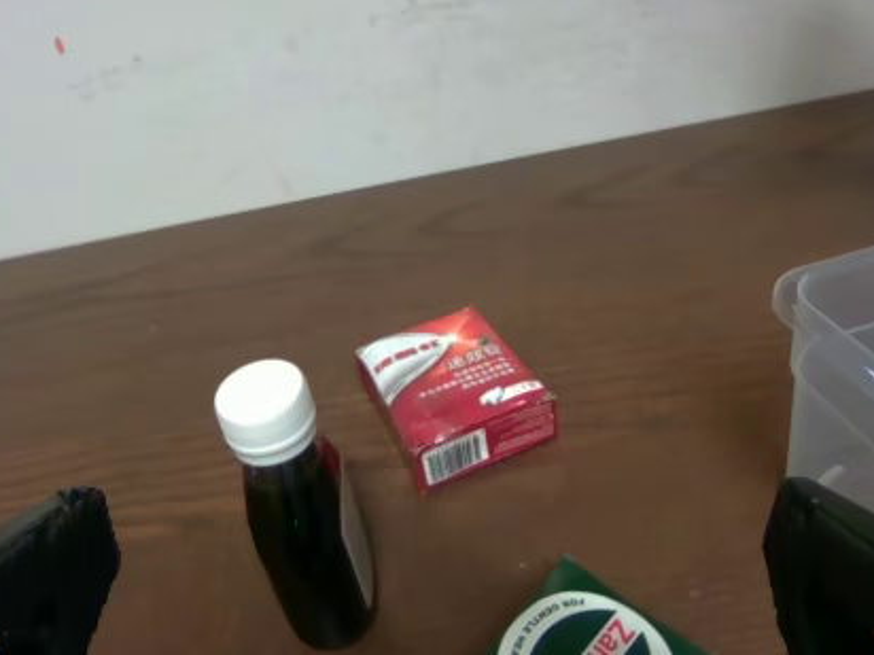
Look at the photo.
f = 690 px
in my own camera frame should I move up or down so I'm pointing straight at the bottle at <306, 528>
Down, in the camera frame.
Gripper needs to go left or right to reach the bottle at <306, 528>?
From what I can see, left.
is the white cap at <264, 401> more right than the gripper fingers
Write 1 for yes and 0 for no.
0
